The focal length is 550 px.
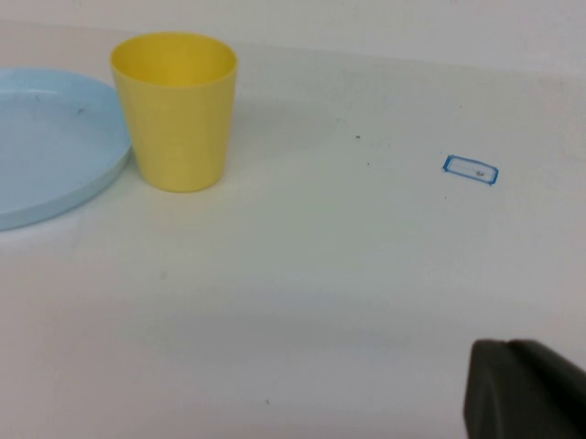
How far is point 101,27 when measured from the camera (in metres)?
0.560

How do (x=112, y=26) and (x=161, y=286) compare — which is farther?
(x=112, y=26)

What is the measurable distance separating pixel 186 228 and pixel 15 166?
0.442 feet

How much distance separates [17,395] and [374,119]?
1.084ft

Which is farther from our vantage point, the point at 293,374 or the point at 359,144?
the point at 359,144

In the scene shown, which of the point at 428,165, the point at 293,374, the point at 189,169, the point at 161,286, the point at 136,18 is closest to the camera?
the point at 293,374

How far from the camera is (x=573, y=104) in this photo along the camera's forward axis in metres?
0.501

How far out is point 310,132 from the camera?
17.47 inches

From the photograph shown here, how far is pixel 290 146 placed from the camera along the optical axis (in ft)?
1.400

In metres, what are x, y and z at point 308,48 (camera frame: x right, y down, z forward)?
(0.022, -0.178, 0.555)

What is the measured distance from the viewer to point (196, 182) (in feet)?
1.233

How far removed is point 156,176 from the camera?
36.9 centimetres

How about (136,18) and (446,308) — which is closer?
(446,308)

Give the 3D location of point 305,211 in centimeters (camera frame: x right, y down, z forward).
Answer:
(1.3, -0.9, 37.2)

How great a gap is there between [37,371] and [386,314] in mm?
183

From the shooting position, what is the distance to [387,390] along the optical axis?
0.278m

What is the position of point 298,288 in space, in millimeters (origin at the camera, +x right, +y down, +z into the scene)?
(7, 37, 322)

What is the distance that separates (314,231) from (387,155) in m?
0.107

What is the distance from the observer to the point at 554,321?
1.042 ft

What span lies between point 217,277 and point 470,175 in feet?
0.689

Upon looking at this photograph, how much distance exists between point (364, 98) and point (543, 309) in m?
0.244

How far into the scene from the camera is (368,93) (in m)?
0.494

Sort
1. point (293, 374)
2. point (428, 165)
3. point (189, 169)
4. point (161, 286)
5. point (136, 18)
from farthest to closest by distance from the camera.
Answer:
1. point (136, 18)
2. point (428, 165)
3. point (189, 169)
4. point (161, 286)
5. point (293, 374)
